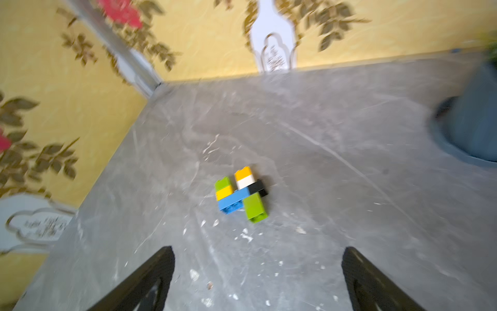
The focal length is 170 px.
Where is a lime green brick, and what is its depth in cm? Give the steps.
Location: (252, 202)
Opposite edges: (249, 196), (259, 221)
Span in pixels = √((259 − 249)² + (221 − 196)²) = 27 px
Actual span ≈ 4.9 cm
Depth = focal length × actual span ÷ span in pixels = 170 × 4.9 ÷ 27 = 30.9 cm
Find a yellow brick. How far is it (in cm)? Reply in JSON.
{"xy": [226, 190], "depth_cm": 34.3}
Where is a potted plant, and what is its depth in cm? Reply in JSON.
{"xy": [453, 120], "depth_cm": 29.6}
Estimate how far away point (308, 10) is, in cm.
42.8
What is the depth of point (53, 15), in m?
0.471
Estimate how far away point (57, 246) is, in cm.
44.9
